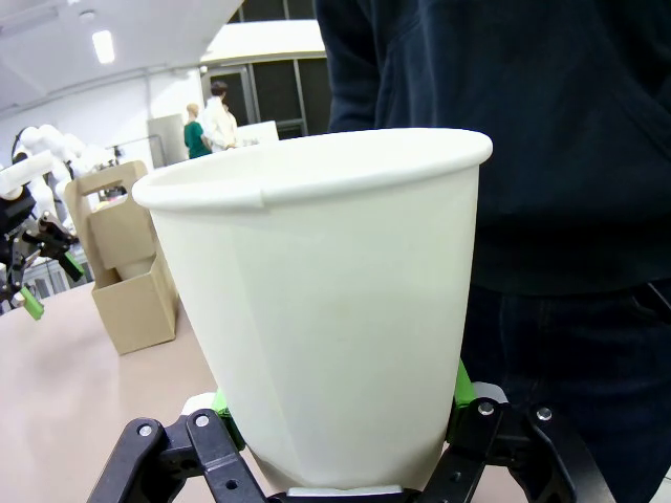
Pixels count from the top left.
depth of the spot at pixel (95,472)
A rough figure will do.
Roughly 24 centimetres from the viewpoint.

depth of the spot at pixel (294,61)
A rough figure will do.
Roughly 594 centimetres from the viewpoint.

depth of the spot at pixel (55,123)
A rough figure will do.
Roughly 461 centimetres from the viewpoint.

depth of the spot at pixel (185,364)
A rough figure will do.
Roughly 40 centimetres from the viewpoint.

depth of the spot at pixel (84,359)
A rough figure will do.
Roughly 42 centimetres from the viewpoint.

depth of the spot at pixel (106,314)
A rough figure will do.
Roughly 40 centimetres from the viewpoint.

